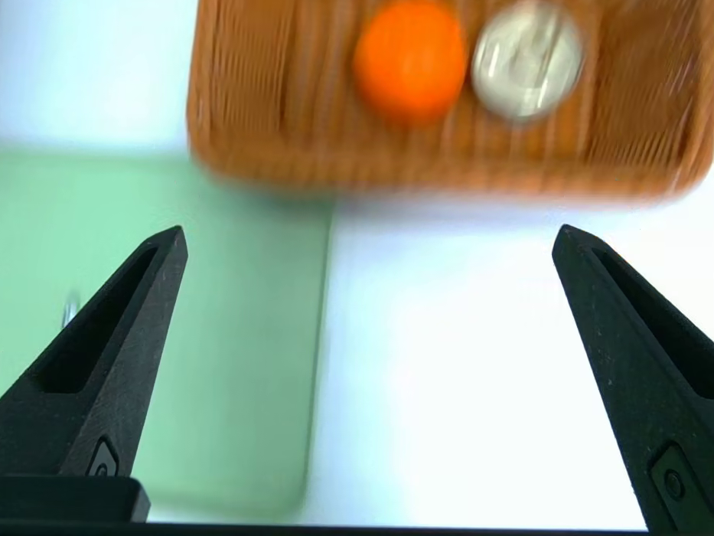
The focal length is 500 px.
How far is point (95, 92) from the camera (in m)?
0.430
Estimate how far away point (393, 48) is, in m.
0.298
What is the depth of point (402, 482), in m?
0.353
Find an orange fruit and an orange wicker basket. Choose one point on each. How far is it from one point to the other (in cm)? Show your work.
Orange fruit: at (411, 48), depth ≈ 29.4 cm
Orange wicker basket: at (285, 131), depth ≈ 37.2 cm
Difference across the image ≈ 8.5 cm
Depth difference = 37.2 − 29.4 = 7.8 cm
Straight-line distance = √(difference across the image² + depth difference²) = √(8.5² + 7.8²) = 11.5 cm
